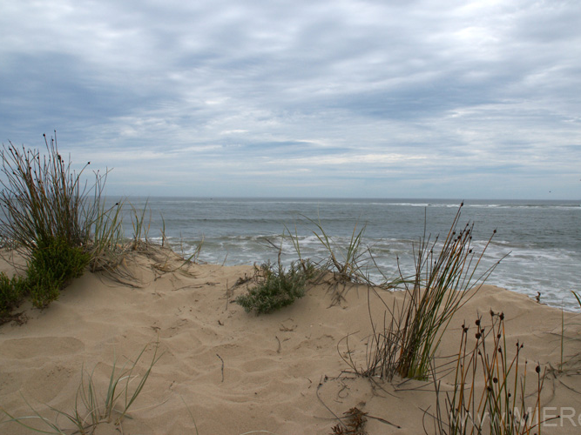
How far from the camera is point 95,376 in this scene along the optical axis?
105 inches

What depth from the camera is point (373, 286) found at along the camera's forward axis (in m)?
4.30

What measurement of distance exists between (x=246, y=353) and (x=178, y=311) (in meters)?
1.23

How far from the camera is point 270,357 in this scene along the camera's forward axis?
3150mm

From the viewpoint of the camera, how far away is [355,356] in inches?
117

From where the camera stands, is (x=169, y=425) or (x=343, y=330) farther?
(x=343, y=330)

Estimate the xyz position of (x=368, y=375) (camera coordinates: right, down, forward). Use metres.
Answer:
(0.53, 1.08, 2.48)

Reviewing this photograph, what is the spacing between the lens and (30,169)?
4.03 metres

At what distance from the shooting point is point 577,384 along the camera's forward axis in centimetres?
225

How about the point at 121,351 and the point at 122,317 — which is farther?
the point at 122,317

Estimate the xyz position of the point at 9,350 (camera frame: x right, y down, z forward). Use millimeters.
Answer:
(-2202, 1046, 3015)

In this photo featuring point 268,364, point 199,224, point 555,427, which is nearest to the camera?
point 555,427

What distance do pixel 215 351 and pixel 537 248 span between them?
11.6 metres

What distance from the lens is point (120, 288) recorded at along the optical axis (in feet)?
14.5

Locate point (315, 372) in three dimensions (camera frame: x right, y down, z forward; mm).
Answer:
(196, 1178, 2758)

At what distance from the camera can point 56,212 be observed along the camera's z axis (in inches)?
167

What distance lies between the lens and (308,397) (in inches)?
96.0

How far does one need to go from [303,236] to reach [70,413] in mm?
11845

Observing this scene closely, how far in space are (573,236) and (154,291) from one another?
1633 centimetres

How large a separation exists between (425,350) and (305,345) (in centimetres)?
134

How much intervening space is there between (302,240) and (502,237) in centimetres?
831

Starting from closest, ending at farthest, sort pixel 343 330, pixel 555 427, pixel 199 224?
pixel 555 427 → pixel 343 330 → pixel 199 224

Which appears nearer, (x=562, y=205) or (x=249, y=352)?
(x=249, y=352)
